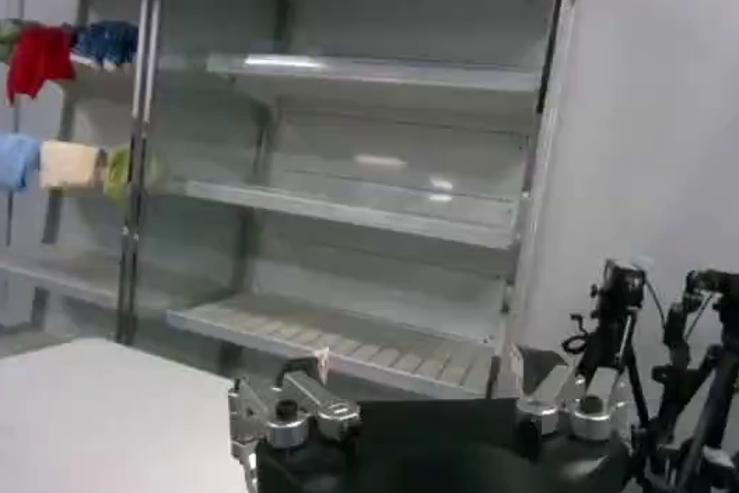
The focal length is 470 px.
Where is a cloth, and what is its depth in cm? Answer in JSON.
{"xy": [13, 156], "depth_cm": 145.5}
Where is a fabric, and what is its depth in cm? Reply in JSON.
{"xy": [69, 161], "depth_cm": 138.5}
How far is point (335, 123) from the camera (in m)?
1.533
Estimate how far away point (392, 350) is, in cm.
126.6
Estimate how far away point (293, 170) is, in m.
1.588
